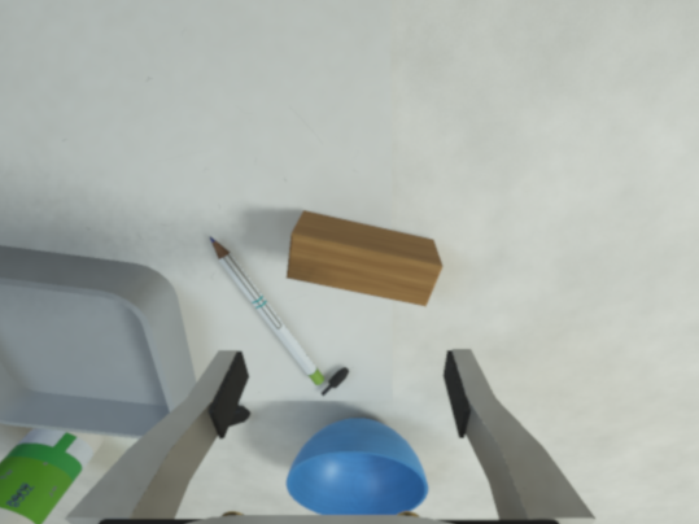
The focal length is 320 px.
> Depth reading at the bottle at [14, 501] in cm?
27.3
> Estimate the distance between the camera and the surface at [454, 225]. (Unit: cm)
20.0
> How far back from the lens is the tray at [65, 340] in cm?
27.2
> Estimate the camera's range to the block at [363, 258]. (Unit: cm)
17.3
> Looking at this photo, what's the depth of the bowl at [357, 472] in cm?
32.6
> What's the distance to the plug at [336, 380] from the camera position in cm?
26.5
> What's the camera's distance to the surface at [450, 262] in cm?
21.4
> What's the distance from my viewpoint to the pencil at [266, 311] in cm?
23.3
